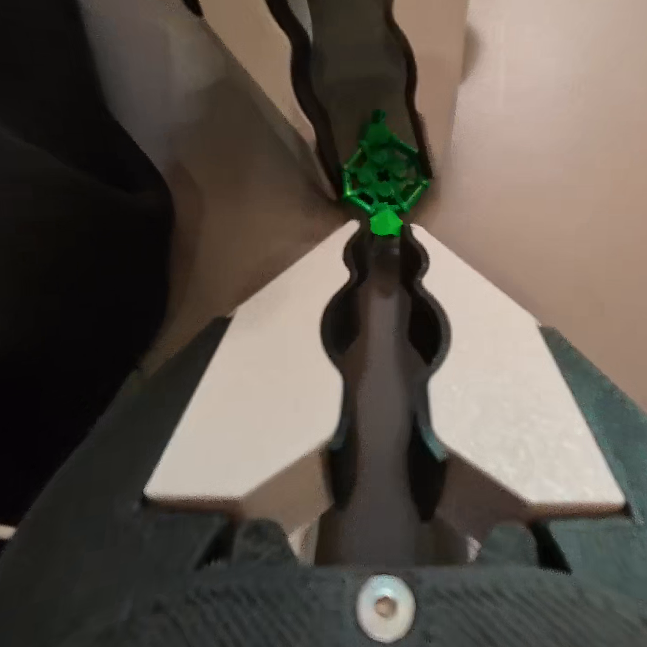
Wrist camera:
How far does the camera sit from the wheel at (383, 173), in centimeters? 15.3 cm
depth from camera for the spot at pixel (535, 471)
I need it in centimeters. 6.7 cm
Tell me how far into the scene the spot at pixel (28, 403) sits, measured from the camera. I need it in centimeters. 12.3 cm
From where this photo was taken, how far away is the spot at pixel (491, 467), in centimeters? 6.8 cm
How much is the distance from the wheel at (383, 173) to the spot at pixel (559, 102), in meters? 0.067 m
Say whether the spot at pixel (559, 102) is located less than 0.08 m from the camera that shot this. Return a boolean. false
